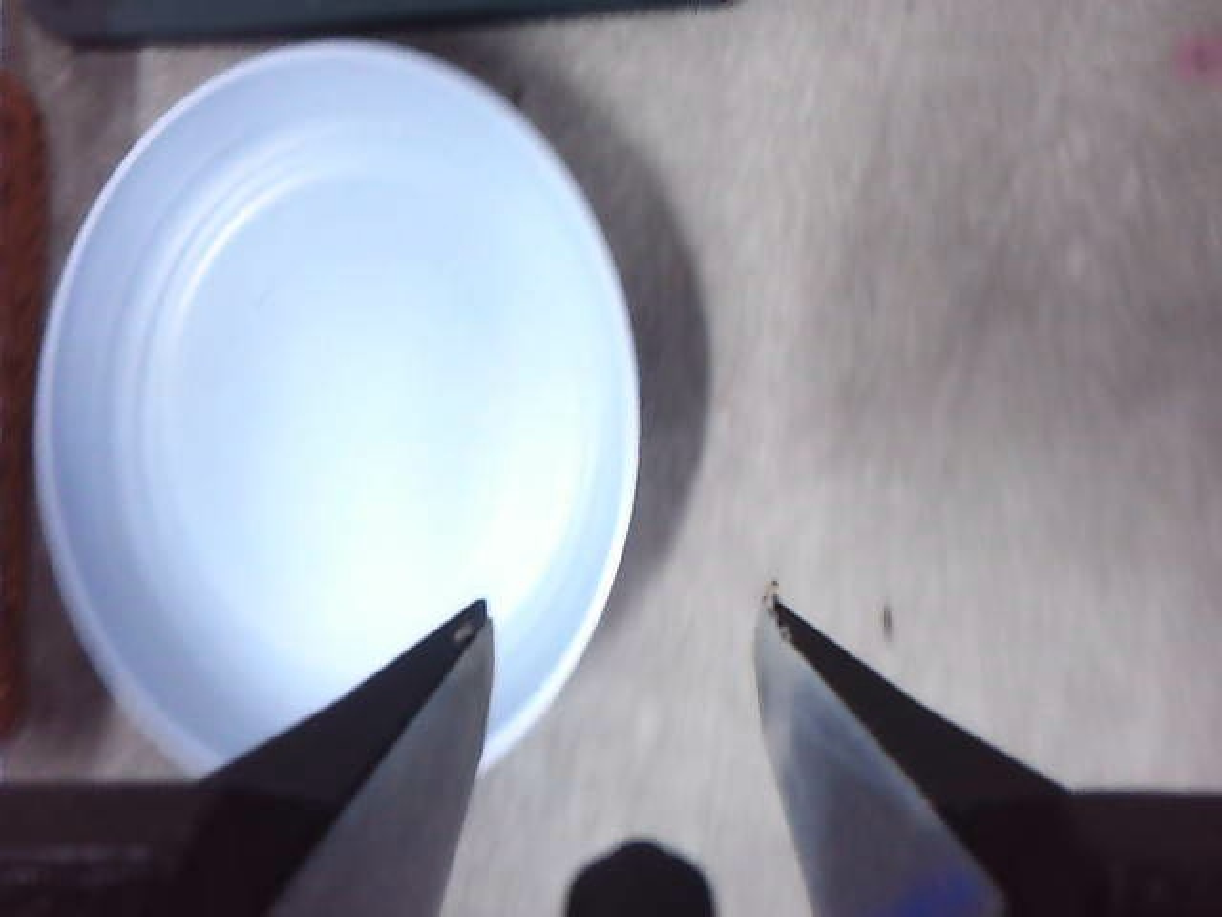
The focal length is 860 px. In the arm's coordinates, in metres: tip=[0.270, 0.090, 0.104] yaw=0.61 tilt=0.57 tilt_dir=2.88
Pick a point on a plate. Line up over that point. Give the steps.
Plate: pixel (337, 377)
Spot straight below the gripper: (773, 598)
Gap right in the image ≈ -0.133 m
Gap up in the image ≈ 0.060 m
Image right, in the arm's axes = (cos(yaw), sin(yaw)) = (cos(0.61), sin(0.61)) = (0.820, 0.573)
Image up, in the arm's axes = (-sin(yaw), cos(yaw)) = (-0.573, 0.820)
Move = gap right × image right + gap up × image up = -0.133 × (0.820, 0.573) + 0.060 × (-0.573, 0.820) = (-0.143, -0.027) m
Target = tip + move = (0.270, 0.090) + (-0.143, -0.027) = (0.127, 0.063) m
Distance to move = √((-0.143)² + (-0.027)²) = 0.146 m
Lined up already (within 0.02 m)? 0.146 ≥ 0.02, so no
